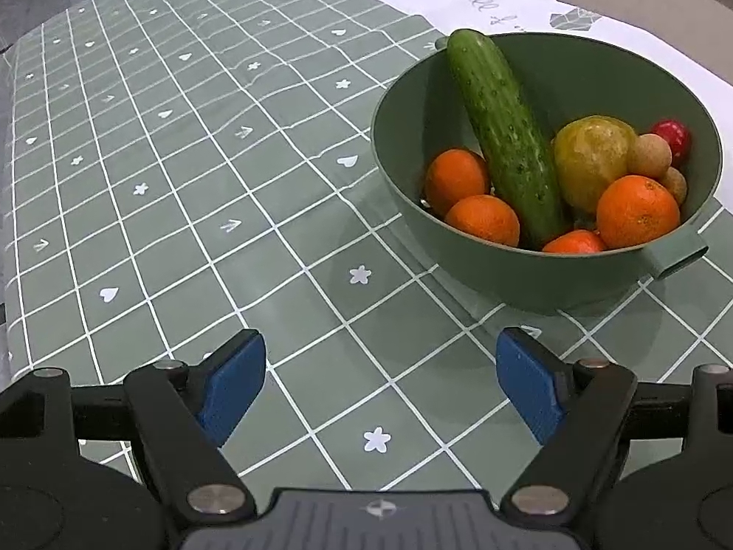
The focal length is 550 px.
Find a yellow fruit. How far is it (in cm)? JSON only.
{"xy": [592, 150], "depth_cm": 29.8}
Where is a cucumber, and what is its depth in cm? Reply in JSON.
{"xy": [518, 156], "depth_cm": 30.8}
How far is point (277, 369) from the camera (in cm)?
29.2
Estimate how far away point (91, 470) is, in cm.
6.1
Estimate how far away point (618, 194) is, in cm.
26.1
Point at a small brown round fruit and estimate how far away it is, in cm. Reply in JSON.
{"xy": [649, 156], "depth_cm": 27.0}
